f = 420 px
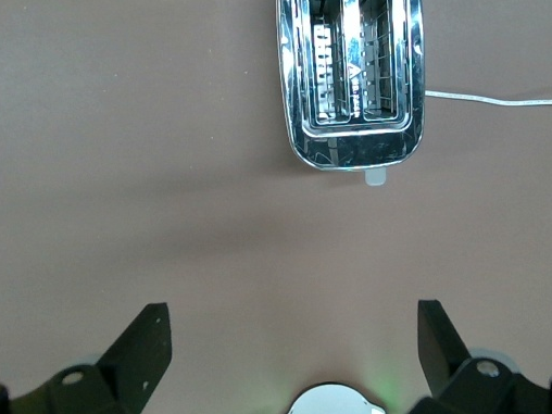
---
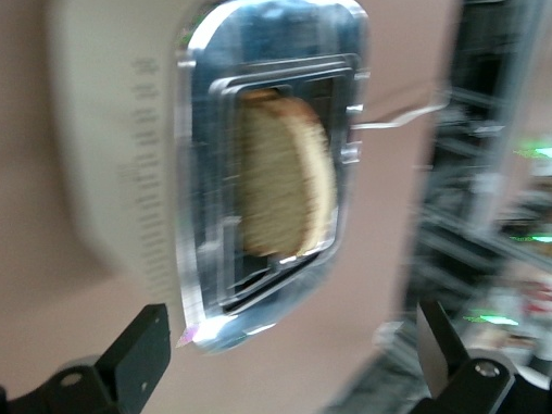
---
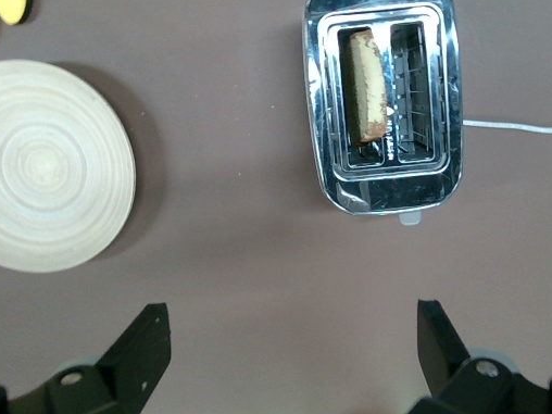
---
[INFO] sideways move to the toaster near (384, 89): right by 6.9 cm
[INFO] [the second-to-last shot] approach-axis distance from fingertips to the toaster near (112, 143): 10.4 cm
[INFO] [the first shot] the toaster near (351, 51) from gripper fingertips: 33.2 cm
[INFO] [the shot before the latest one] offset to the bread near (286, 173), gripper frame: left by 0.9 cm; up by 4.1 cm; forward by 8.2 cm
